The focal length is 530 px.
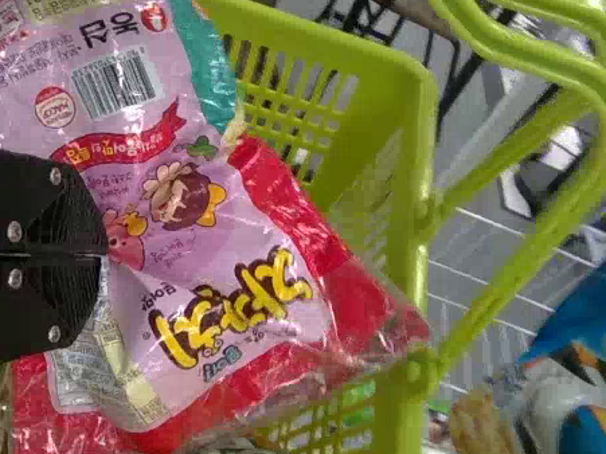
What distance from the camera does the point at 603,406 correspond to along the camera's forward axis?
0.356 metres

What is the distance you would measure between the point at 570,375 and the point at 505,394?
2.09 inches

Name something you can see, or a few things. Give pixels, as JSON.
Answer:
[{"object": "pink-and-red snack bag", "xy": [190, 210]}]

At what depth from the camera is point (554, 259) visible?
1864mm

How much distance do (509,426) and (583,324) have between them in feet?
0.314

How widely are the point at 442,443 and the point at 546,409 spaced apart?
1.146ft

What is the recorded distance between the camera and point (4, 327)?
126 mm

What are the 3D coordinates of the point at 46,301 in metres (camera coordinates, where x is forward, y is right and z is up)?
(0.143, -0.071, -0.021)

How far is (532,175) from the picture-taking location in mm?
2154

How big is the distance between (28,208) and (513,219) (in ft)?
6.606

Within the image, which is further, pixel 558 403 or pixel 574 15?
pixel 558 403

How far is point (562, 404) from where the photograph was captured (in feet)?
1.232

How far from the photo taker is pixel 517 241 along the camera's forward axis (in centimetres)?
189.9

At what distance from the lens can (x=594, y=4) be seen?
0.125 meters

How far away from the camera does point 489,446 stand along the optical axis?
410mm

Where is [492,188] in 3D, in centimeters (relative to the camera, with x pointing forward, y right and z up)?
(204.6, 71.9, 14.4)

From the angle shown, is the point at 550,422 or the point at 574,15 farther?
the point at 550,422
